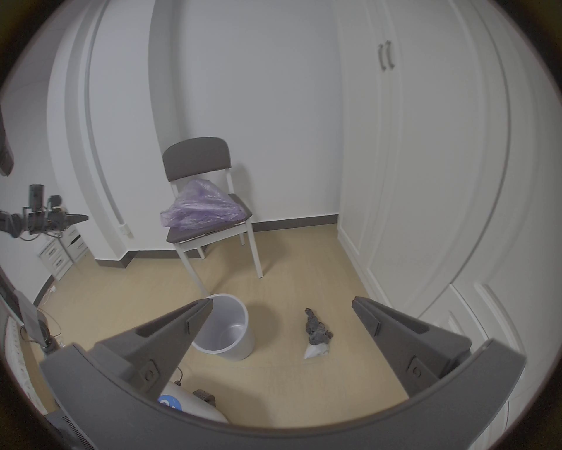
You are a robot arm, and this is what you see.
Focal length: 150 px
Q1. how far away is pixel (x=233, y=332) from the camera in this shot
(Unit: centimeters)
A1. 60.6

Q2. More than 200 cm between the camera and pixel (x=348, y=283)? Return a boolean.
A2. false

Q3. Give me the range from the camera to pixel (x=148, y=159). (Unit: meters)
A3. 0.681

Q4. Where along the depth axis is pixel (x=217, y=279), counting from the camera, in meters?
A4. 0.892

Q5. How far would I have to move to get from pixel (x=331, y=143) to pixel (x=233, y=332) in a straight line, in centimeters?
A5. 128.2

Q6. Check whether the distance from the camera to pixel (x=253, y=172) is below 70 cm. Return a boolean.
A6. false

